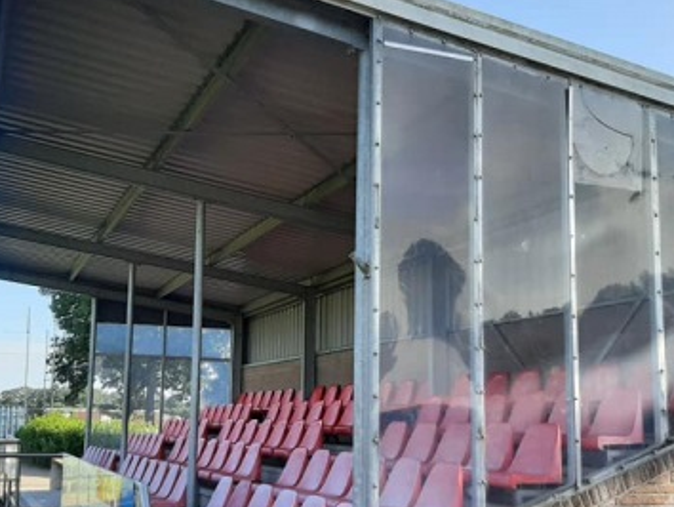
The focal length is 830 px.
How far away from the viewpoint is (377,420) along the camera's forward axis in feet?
15.2

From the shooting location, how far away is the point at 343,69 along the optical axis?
6145 millimetres

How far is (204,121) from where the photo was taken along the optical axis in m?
7.39

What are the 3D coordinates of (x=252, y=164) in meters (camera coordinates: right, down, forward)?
(-0.87, -0.90, 8.57)

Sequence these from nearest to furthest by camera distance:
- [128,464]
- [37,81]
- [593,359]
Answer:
[593,359], [37,81], [128,464]

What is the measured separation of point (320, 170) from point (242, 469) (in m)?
3.12

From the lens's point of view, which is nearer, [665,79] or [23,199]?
[665,79]

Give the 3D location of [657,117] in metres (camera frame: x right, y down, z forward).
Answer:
(2.36, -1.00, 6.31)

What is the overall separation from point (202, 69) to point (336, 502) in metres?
3.36

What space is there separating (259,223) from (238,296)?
17.8ft

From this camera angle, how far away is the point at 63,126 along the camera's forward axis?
7.72 metres

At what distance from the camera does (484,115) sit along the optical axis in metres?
5.45

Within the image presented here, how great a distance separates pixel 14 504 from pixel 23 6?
7665 mm

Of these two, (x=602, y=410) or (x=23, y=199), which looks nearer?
(x=602, y=410)

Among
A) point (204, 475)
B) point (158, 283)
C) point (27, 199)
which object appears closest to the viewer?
point (204, 475)

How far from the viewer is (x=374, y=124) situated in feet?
16.4

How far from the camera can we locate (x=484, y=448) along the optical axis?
16.2 ft

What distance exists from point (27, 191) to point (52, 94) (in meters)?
3.41

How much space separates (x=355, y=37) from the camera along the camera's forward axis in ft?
17.1

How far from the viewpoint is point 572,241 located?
18.5 feet

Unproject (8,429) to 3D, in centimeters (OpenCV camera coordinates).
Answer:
(-1295, 694, 3190)

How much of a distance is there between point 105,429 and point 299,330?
14.1 feet

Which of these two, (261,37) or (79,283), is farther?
(79,283)
